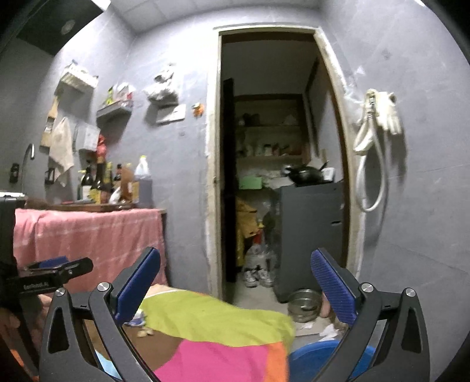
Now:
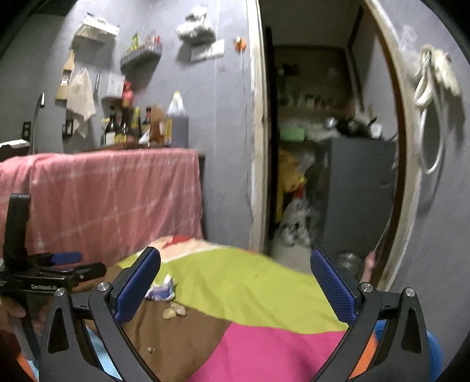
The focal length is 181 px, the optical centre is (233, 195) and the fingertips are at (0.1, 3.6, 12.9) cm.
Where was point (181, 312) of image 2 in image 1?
[150, 332]
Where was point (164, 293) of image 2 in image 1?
[137, 321]
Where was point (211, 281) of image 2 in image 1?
[170, 313]
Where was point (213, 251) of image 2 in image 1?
[172, 293]
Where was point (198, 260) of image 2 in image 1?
[161, 299]
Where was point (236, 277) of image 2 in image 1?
[188, 311]
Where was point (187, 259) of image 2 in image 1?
[152, 298]
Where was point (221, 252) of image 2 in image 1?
[179, 293]
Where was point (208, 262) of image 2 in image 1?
[168, 301]
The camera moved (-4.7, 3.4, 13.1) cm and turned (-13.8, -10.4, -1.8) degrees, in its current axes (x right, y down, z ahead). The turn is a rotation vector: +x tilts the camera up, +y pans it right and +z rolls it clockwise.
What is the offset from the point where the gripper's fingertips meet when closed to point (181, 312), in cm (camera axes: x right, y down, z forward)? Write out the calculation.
Match in image 1: (150, 332)
Lens distortion: too large to triangulate
Depth ≈ 20.8 cm
Right of the camera ≈ -7.2 cm
Down from the camera ≈ 16.2 cm
From the fingertips = (right, down, depth) − fingertips = (-7.2, 16.2, 20.8) − (0.1, 3.6, 12.9) = (-7.3, 12.6, 7.9) cm
Between the fingers? no
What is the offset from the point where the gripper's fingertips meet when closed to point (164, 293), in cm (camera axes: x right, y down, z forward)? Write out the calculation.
Match in image 1: (137, 321)
Lens distortion: too large to triangulate
Depth ≈ 23.5 cm
Right of the camera ≈ -10.7 cm
Down from the camera ≈ 15.1 cm
From the fingertips = (right, down, depth) − fingertips = (-10.7, 15.1, 23.5) − (0.1, 3.6, 12.9) = (-10.8, 11.5, 10.6) cm
Between the fingers? no
